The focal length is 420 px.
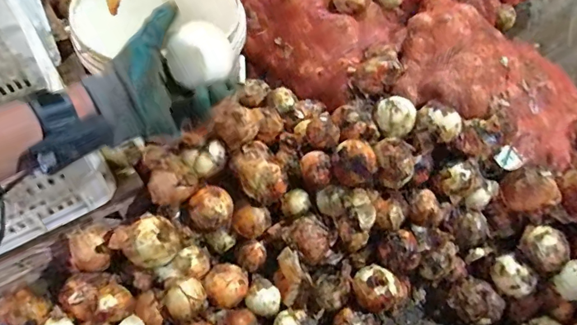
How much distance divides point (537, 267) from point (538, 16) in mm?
1009

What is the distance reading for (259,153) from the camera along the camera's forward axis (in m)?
0.90

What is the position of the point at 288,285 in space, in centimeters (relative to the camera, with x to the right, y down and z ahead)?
(0.1, 23.6, 81.5)

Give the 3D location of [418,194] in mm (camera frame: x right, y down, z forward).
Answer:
(268, 65, 875)

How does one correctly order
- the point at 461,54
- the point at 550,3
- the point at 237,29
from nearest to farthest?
1. the point at 237,29
2. the point at 461,54
3. the point at 550,3

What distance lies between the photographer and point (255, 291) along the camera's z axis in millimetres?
812

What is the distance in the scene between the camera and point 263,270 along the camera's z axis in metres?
0.89

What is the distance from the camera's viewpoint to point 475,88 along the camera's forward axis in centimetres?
93.6

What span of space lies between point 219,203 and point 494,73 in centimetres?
68.1

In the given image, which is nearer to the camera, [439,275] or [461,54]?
[439,275]

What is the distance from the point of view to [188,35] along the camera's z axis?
0.52 metres

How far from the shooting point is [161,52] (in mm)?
512

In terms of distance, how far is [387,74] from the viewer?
35.66 inches

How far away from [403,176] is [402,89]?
0.738ft

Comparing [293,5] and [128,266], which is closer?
[128,266]

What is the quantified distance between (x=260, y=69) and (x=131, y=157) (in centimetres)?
40.0

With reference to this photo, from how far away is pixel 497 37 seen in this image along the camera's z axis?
1028 millimetres

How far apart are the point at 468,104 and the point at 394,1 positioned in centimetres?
35.1

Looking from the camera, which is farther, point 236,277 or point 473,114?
point 473,114

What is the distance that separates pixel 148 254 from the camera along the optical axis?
0.76 meters

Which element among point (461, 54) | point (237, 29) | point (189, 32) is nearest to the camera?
point (189, 32)

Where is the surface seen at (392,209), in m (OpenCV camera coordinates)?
(0.202, 0.091, 0.823)

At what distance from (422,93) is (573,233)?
0.42 meters
